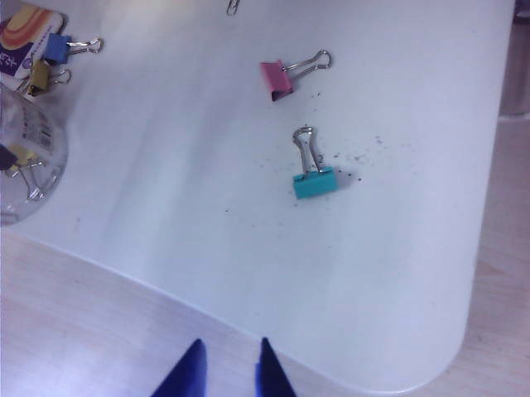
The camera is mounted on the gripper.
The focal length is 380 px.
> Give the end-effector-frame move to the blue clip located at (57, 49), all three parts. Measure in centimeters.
17.4 cm left / 2.2 cm up / 26.8 cm forward
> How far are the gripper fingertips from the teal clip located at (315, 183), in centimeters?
approximately 14.3 cm
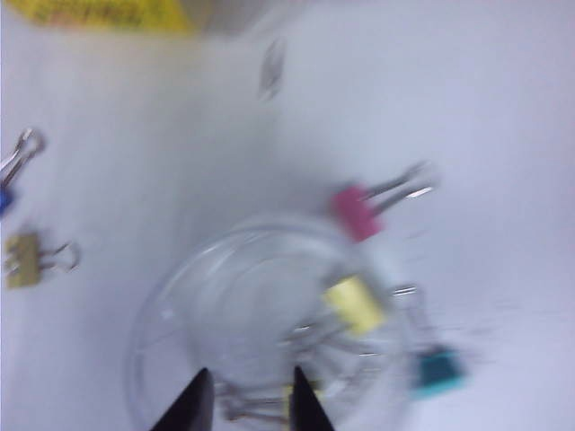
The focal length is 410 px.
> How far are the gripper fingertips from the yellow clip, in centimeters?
approximately 10.5 cm
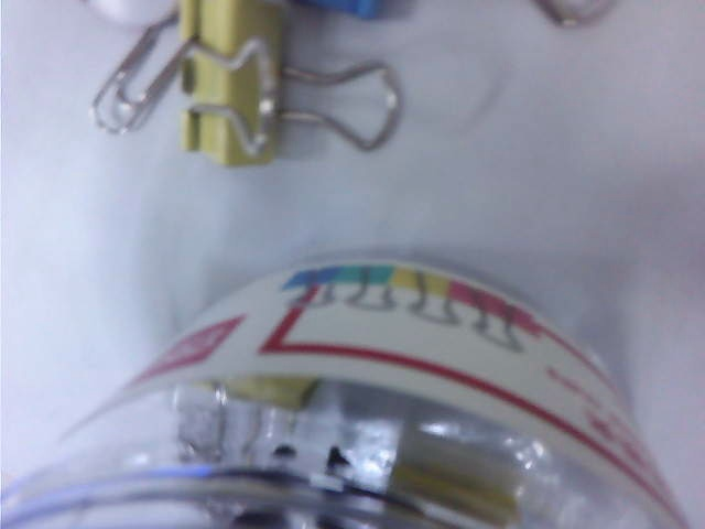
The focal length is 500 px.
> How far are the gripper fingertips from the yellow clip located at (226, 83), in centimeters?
approximately 6.8 cm
